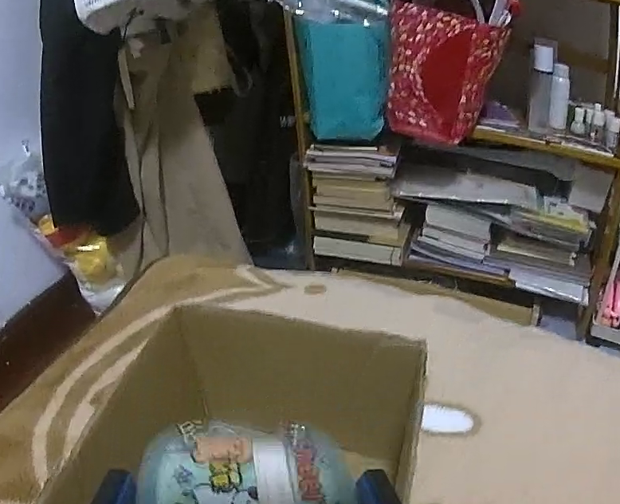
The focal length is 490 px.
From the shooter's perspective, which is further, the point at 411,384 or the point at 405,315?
the point at 405,315

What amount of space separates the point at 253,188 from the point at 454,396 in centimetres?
89.4

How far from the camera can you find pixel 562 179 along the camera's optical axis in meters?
0.97

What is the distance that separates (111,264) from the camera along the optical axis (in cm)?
106.5

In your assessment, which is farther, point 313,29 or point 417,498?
point 313,29

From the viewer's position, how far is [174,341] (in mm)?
269

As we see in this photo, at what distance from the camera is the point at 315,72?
919 millimetres

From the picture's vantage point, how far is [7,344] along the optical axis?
1056mm

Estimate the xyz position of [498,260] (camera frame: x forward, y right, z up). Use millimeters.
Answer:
(1056, 424, -4)

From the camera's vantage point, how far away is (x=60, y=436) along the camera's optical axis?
345mm

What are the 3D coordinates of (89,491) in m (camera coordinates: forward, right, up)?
(0.195, -0.103, -0.110)

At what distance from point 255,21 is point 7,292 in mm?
892

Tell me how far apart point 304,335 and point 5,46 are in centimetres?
110.1

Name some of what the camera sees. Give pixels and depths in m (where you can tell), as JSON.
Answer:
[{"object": "wooden shelf", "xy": [526, 143], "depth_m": 0.893}, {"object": "box", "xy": [410, 415]}]

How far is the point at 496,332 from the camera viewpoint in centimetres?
41.9

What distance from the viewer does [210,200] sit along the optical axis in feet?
3.51

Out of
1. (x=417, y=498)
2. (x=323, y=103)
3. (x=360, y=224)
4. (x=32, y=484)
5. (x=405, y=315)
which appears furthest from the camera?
(x=360, y=224)

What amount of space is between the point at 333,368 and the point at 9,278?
1090 millimetres
